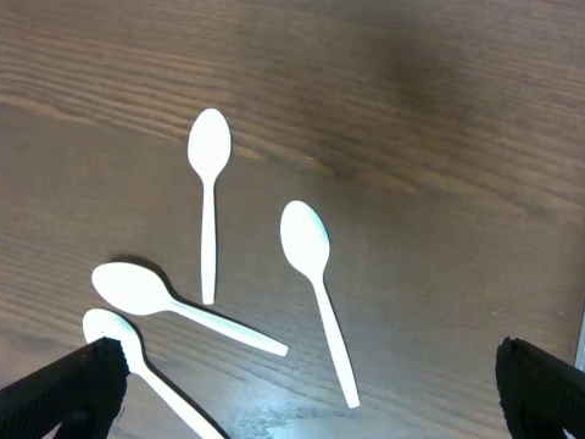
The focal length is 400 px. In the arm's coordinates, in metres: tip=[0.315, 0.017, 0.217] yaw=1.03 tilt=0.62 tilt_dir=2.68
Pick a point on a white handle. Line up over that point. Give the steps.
White handle: at (334, 337)
Where the gripper would land: (319, 308)
Offset right in the image ≈ 0.012 m
Offset up in the image ≈ -0.022 m
Image right, in the arm's axes = (cos(yaw), sin(yaw)) = (cos(1.03), sin(1.03)) = (0.515, 0.857)
Image up, in the arm's axes = (-sin(yaw), cos(yaw)) = (-0.857, 0.515)
Move = offset right × image right + offset up × image up = 0.012 × (0.515, 0.857) + (-0.022) × (-0.857, 0.515) = (0.025, -0.001) m
Goal = tip + move = (0.315, 0.017) + (0.025, -0.001) = (0.340, 0.016) m
Length of the move = √(0.025² + (-0.001)²) = 0.025 m
Lined up already (within 0.02 m)? 0.025 ≥ 0.02, so no
